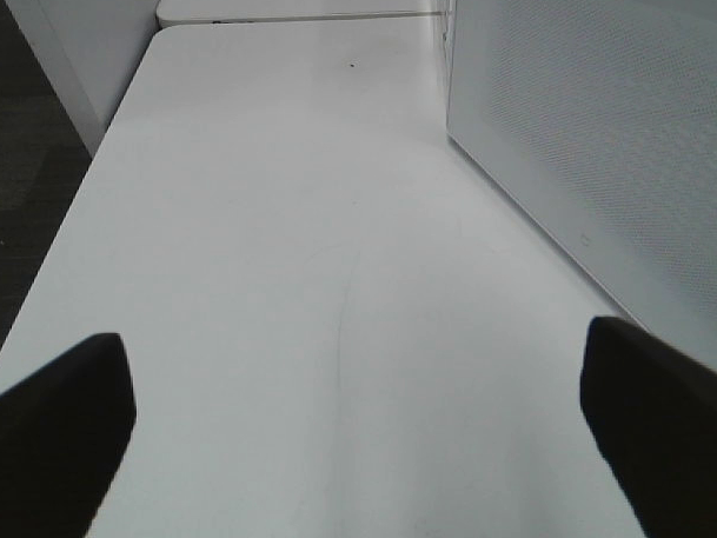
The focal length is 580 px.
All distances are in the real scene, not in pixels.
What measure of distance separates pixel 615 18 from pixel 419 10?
430 millimetres

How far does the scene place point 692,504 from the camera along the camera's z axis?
0.294 feet

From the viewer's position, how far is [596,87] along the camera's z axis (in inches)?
13.35

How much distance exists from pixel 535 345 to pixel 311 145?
0.281 metres

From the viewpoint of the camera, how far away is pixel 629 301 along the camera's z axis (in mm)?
404

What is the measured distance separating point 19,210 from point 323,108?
1.193 metres

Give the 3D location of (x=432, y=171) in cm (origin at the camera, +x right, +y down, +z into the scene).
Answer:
(6.6, -8.8, 51.7)

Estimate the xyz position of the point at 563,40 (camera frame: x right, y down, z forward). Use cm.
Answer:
(12.4, -13.8, 34.7)

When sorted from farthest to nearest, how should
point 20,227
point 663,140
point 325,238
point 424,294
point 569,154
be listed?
1. point 20,227
2. point 325,238
3. point 424,294
4. point 569,154
5. point 663,140

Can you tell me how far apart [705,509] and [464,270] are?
364mm

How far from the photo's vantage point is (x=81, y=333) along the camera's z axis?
0.436 metres

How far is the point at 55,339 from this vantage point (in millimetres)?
435

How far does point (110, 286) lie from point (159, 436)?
0.140 metres

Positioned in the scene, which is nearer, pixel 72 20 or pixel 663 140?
pixel 663 140

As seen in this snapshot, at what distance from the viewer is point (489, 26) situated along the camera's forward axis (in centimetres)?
40.9

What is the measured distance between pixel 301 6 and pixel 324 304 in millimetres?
453

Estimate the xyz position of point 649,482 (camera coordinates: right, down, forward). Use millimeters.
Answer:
(50, 36, 102)

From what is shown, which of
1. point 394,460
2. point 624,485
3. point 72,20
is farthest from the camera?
point 72,20

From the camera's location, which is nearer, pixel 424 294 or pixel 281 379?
pixel 281 379

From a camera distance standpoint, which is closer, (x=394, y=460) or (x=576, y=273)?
(x=394, y=460)

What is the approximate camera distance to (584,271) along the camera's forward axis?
0.438 m

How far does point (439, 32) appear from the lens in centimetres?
65.6

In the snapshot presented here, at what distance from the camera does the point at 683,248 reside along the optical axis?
332 mm
